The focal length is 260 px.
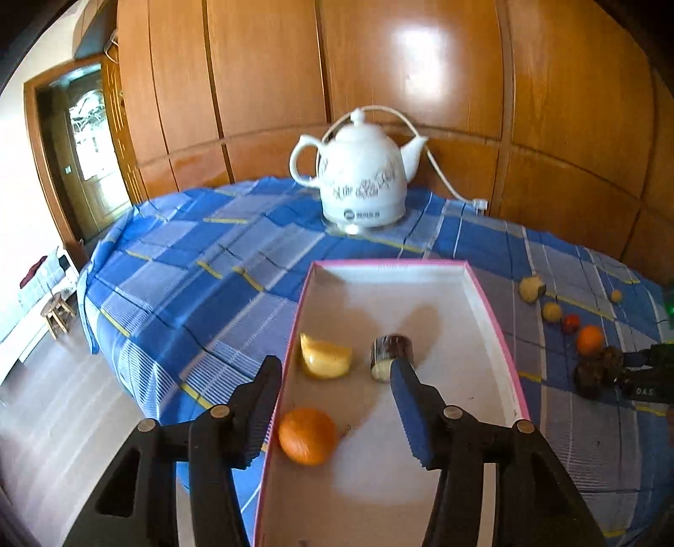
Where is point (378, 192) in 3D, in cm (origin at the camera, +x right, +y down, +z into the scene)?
(6.6, -15.3, 36.7)

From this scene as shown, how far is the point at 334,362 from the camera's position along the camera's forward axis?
8.12 inches

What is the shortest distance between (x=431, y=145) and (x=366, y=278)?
358mm

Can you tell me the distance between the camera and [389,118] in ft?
1.449

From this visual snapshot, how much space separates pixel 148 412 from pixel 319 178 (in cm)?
41.9

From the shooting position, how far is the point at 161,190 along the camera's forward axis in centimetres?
96.2

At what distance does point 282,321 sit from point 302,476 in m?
0.166

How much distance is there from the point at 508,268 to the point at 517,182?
0.238 m

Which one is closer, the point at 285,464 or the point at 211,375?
the point at 285,464

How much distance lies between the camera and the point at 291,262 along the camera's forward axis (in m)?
0.366

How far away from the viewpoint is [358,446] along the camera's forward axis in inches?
6.71

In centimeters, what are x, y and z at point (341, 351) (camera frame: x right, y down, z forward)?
(0.6, 4.8, 21.3)

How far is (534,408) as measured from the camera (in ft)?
0.549

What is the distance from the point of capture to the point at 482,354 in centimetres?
21.7

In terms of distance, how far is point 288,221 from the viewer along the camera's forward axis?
45.7 centimetres

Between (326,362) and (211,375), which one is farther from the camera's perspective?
(211,375)

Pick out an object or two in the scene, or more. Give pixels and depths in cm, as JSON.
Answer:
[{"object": "pink-rimmed white tray", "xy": [493, 320], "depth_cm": 21.5}, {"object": "yellow wedge", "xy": [325, 358], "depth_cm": 20.6}, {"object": "orange", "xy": [308, 436], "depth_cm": 14.9}, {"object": "white electric kettle", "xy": [362, 181], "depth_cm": 35.8}]
